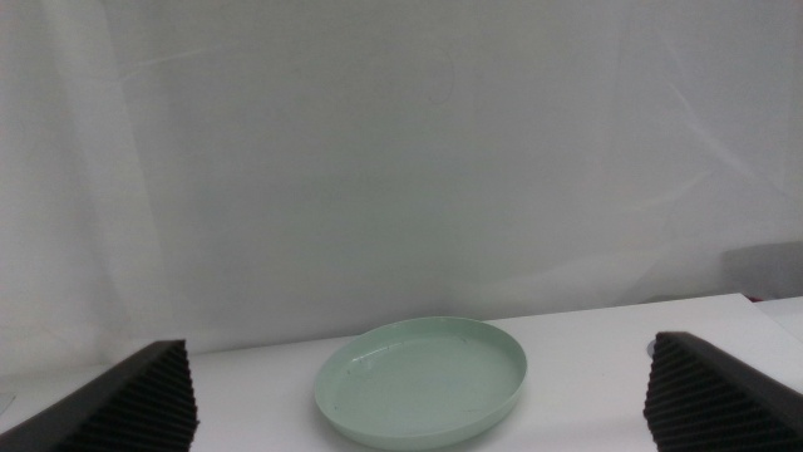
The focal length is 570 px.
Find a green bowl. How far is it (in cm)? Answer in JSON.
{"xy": [420, 383], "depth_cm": 50.7}
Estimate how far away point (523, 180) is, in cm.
59.2
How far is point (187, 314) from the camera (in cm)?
62.1
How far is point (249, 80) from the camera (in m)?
0.547
